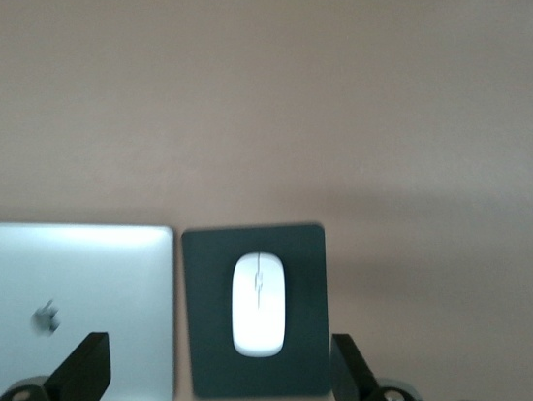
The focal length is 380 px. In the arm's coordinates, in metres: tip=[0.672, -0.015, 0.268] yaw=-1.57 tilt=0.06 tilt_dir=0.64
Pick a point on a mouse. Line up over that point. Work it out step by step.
Mouse: at (258, 280)
Where the gripper would land: (243, 257)
Offset right in the picture ≈ 0.016 m
Offset up in the picture ≈ -0.025 m
Picture right, in the arm's axes = (cos(yaw), sin(yaw)) = (cos(-1.57), sin(-1.57)) = (0.001, -1.000)
Picture up, in the arm's axes = (-sin(yaw), cos(yaw)) = (1.000, 0.001)
Move = offset right × picture right + offset up × picture up = 0.016 × (0.001, -1.000) + (-0.025) × (1.000, 0.001) = (-0.025, -0.016) m
New position = tip + move = (0.672, -0.015) + (-0.025, -0.016) = (0.647, -0.031) m
Distance to move = √((-0.025)² + (-0.016)²) = 0.030 m
Already lined up (within 0.02 m)? 0.030 ≥ 0.02, so no
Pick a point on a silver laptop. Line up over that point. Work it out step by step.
Silver laptop: at (21, 289)
Where the gripper would land: (243, 257)
Offset right in the picture ≈ -0.260 m
Offset up in the picture ≈ -0.034 m
Picture right, in the arm's axes = (cos(yaw), sin(yaw)) = (cos(-1.57), sin(-1.57)) = (0.001, -1.000)
Picture up, in the arm's axes = (-sin(yaw), cos(yaw)) = (1.000, 0.001)
Move = offset right × picture right + offset up × picture up = -0.260 × (0.001, -1.000) + (-0.034) × (1.000, 0.001) = (-0.034, 0.260) m
New position = tip + move = (0.672, -0.015) + (-0.034, 0.260) = (0.638, 0.245) m
Distance to move = √((-0.034)² + 0.260²) = 0.262 m
Already lined up (within 0.02 m)? 0.262 ≥ 0.02, so no
